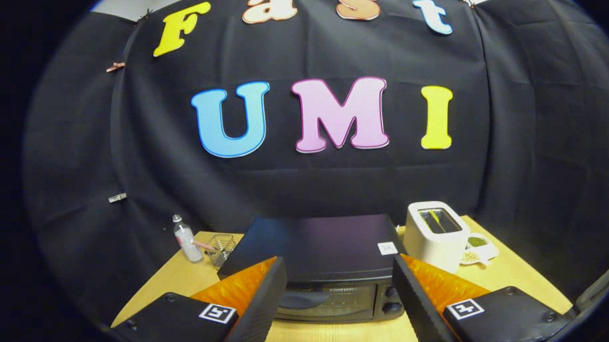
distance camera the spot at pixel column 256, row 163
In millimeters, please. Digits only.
847
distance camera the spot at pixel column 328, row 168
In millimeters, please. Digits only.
844
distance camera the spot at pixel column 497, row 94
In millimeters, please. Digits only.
681
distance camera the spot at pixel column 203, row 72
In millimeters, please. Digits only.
764
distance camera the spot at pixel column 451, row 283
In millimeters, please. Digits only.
81
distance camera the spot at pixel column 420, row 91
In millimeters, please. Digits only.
761
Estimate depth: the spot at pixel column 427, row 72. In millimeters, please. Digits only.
739
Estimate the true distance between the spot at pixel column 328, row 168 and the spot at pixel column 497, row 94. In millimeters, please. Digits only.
948
